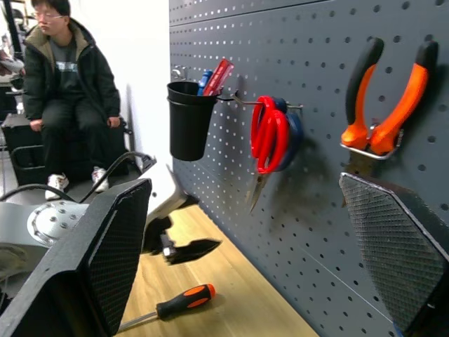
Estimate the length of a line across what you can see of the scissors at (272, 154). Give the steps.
Real span ≈ 5.1 cm
Opposite edges: (252, 154), (294, 154)
Apparent span = 294 − 252 = 42 px
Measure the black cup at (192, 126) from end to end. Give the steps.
Real span ≈ 13.8 cm
Opposite edges: (192, 82), (192, 161)
Apparent span = 161 − 82 = 79 px
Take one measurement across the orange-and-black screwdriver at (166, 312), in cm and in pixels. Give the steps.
Real span ≈ 2.3 cm
Opposite edges: (162, 303), (169, 318)
Apparent span = √((169 − 162)² + (318 − 303)²) = 17 px
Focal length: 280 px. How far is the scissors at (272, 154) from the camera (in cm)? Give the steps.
Distance = focal length × real span / apparent span = 280 × 5.1 / 42 = 34.0 cm
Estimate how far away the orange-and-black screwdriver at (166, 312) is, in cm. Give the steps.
Distance = focal length × real span / apparent span = 280 × 2.3 / 17 = 37.9 cm
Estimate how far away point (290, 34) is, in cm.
33.1
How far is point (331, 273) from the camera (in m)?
0.345
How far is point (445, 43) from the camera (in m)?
0.203
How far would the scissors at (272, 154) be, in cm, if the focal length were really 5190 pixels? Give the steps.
Distance = focal length × real span / apparent span = 5190 × 5.1 / 42 = 630.2 cm
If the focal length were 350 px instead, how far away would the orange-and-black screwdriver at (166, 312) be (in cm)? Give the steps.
Distance = focal length × real span / apparent span = 350 × 2.3 / 17 = 47.4 cm
